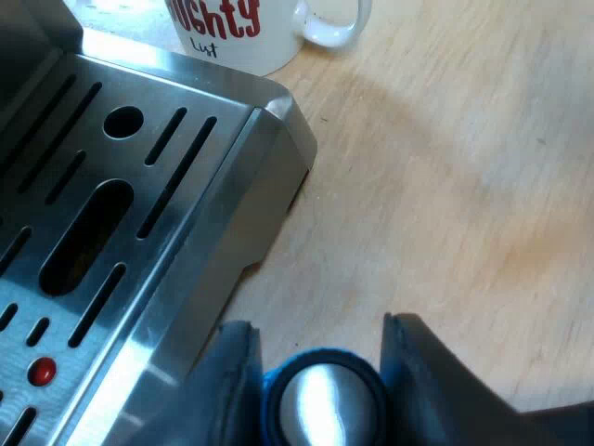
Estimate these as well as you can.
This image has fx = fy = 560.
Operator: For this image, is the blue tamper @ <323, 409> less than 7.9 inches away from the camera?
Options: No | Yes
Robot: Yes
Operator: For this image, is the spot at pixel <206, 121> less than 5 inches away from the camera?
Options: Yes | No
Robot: No
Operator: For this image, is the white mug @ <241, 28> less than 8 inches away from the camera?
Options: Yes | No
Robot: No
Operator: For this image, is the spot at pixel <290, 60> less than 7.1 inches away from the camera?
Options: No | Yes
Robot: No
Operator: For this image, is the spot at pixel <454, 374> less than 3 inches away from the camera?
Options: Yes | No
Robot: No
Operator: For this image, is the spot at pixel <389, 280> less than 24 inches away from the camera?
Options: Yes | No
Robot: Yes
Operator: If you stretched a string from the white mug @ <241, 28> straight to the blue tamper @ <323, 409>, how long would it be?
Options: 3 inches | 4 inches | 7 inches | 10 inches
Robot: 10 inches
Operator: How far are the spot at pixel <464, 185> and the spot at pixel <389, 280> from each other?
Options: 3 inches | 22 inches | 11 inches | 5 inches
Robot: 3 inches
